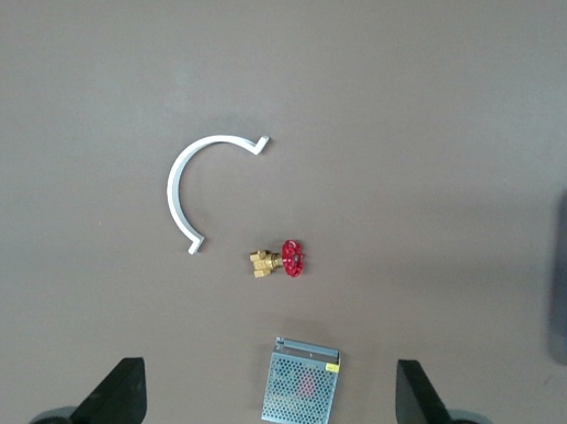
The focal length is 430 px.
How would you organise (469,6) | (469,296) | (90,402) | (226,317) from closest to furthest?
1. (90,402)
2. (469,6)
3. (469,296)
4. (226,317)

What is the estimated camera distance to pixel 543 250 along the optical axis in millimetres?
578

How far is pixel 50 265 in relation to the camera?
675mm

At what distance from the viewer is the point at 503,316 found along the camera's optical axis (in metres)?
0.596

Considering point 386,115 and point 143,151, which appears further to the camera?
point 143,151

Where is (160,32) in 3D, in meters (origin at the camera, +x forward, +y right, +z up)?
(0.607, -0.172, 0.253)

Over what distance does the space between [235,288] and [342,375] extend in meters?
0.210

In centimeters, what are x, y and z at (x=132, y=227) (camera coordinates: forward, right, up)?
(65.0, -22.9, -2.4)

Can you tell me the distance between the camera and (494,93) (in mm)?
561

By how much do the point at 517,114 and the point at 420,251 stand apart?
22.5cm

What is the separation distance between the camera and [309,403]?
2.019 ft

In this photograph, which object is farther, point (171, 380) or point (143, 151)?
point (171, 380)

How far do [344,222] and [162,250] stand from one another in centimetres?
27.7

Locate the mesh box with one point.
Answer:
(302,388)

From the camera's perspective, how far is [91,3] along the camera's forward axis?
0.615 meters

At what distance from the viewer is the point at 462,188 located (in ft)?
1.909

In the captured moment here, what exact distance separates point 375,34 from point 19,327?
71.0cm

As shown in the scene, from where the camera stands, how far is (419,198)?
23.27 inches
